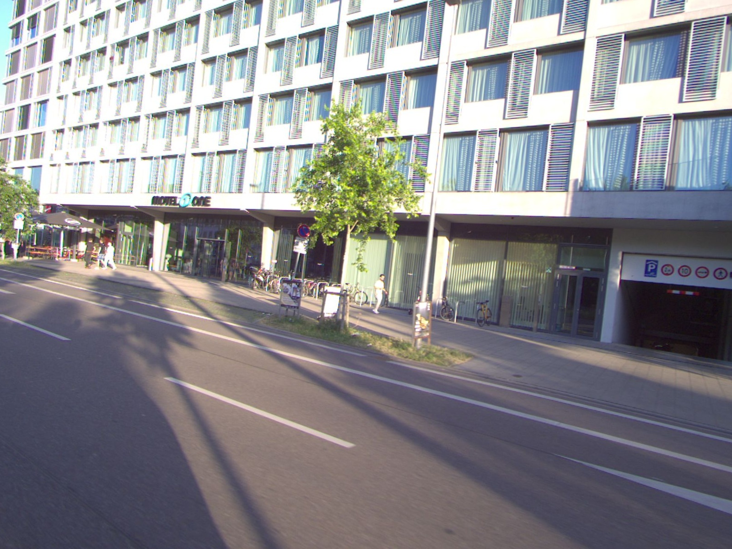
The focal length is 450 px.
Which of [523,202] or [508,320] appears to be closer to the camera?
[523,202]

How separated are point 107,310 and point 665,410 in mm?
13320

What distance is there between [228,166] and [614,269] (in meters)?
21.3

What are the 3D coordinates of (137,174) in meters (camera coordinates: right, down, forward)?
(-15.68, -6.60, 32.12)

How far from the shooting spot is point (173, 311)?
47.7 ft

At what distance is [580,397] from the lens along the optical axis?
26.9 feet

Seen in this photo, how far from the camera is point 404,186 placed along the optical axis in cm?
1280

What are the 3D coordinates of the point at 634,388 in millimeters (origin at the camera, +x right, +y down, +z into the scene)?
(5781, 2355, 9370)

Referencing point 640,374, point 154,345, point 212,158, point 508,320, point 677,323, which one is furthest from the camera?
point 677,323

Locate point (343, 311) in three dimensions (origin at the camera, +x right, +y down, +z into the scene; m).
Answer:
(-0.59, 0.99, 12.49)

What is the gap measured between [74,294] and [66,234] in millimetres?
31620

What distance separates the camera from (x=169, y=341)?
9.03 meters

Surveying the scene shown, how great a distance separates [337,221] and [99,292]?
35.1ft

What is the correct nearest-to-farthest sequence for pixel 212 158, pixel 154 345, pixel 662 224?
pixel 154 345 → pixel 662 224 → pixel 212 158

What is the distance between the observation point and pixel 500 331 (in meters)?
16.6

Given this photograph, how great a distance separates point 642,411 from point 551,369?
295 centimetres

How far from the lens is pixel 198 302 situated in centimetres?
1768

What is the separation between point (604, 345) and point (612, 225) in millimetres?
4170

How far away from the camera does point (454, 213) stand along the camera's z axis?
18.1 metres

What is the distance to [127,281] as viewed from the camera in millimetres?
23324

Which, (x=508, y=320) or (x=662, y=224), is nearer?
(x=662, y=224)

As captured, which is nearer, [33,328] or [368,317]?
[33,328]

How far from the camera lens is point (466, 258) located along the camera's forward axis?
68.1 meters
